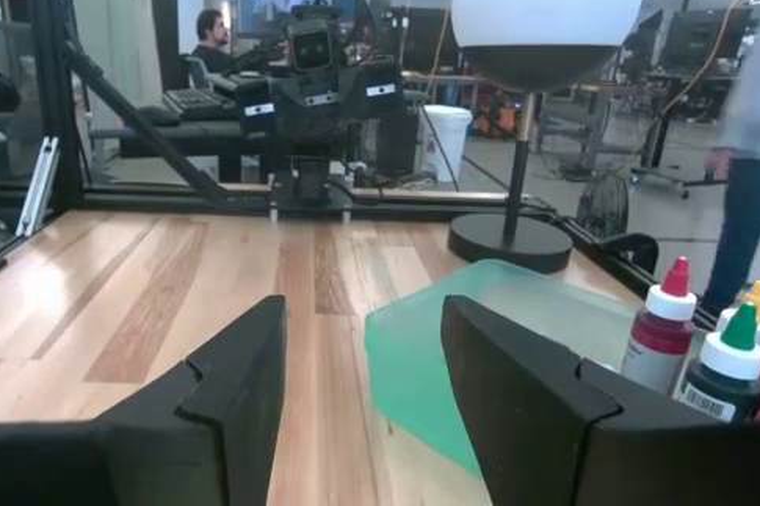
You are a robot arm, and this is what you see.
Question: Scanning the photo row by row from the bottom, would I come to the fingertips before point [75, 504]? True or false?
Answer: False.

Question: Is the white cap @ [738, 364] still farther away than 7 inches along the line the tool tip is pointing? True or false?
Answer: False.

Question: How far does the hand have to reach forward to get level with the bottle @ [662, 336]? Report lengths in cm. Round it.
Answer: Roughly 20 centimetres ahead of the tips.

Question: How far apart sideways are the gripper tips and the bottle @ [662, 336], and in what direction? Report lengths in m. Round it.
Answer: From here, 0.22 metres right.

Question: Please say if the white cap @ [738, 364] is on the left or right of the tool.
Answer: I'm going with right.

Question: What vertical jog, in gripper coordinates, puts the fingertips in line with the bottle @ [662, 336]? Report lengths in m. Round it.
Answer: The up/down offset of the bottle @ [662, 336] from the tool axis, in the end effector's frame, is 0.13 metres down.

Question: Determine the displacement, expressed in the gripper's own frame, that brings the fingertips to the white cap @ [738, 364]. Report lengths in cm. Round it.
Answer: The gripper should go 22 centimetres right, 11 centimetres down and 13 centimetres forward.

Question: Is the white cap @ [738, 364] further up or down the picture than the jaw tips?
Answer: In the picture, the white cap @ [738, 364] appears further down.

